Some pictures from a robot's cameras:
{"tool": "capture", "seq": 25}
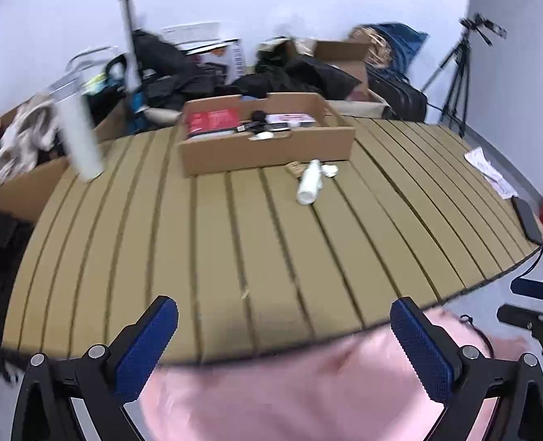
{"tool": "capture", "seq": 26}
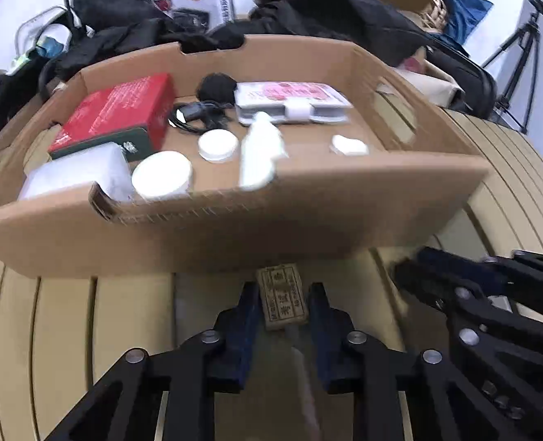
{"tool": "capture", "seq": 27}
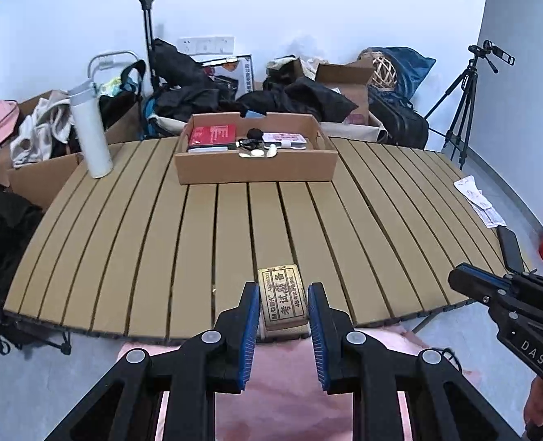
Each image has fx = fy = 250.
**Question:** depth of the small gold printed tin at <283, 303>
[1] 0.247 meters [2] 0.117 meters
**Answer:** 2

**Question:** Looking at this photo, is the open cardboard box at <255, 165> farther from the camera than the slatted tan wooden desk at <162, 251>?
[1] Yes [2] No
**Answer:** 1

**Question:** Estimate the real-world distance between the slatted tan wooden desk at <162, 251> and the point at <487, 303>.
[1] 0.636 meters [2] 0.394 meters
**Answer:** 2

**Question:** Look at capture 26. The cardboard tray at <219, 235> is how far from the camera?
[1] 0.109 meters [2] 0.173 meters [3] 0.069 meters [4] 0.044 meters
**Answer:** 1

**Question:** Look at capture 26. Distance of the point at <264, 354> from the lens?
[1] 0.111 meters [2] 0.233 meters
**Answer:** 1

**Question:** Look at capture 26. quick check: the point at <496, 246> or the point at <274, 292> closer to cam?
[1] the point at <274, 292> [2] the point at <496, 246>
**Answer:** 1

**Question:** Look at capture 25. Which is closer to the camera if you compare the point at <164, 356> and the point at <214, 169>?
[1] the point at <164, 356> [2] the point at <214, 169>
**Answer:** 1

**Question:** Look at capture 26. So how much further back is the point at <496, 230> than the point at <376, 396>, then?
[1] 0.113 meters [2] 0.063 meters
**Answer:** 1

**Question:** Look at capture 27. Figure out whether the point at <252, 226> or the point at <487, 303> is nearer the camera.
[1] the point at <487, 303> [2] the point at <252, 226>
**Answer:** 1

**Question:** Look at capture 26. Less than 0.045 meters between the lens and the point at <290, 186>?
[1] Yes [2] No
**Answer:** 2

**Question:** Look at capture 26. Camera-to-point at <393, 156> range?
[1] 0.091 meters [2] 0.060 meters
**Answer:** 1

